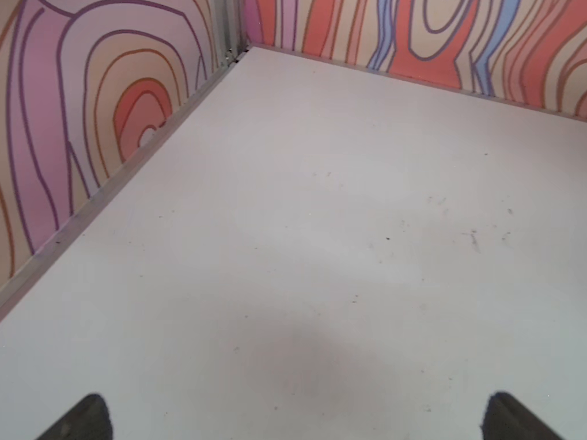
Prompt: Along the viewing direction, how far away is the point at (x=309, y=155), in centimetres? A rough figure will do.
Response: 39 centimetres

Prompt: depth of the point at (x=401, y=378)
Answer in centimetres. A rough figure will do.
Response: 25 centimetres

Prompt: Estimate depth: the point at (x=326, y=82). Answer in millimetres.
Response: 464 millimetres

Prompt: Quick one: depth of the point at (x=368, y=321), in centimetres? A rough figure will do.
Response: 28 centimetres

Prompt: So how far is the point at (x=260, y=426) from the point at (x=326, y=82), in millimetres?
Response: 359 millimetres

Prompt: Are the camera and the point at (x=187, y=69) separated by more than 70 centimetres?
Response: no

